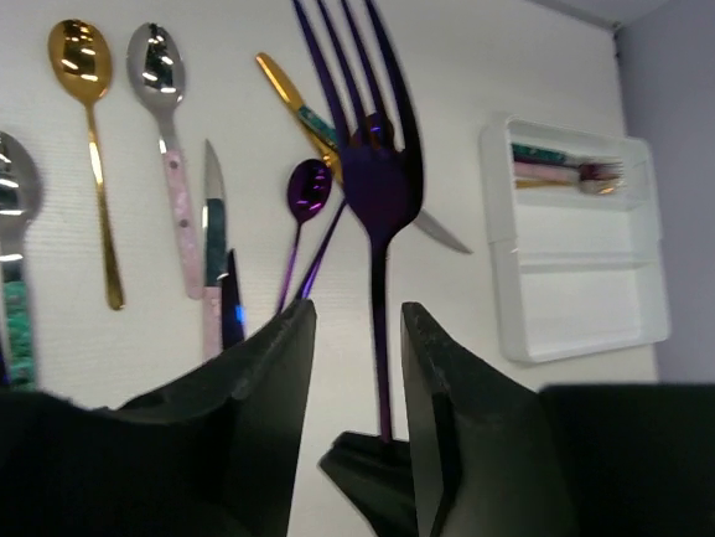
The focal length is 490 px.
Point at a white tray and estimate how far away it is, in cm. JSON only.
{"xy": [574, 254], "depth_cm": 59.6}
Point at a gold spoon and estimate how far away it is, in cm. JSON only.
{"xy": [78, 50], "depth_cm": 33.7}
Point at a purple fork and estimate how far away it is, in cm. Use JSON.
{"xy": [384, 180], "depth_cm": 15.1}
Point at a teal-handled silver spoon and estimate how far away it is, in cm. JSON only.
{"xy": [13, 182], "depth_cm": 30.7}
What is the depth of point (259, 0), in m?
0.43
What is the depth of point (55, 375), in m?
0.32
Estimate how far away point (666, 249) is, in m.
0.69
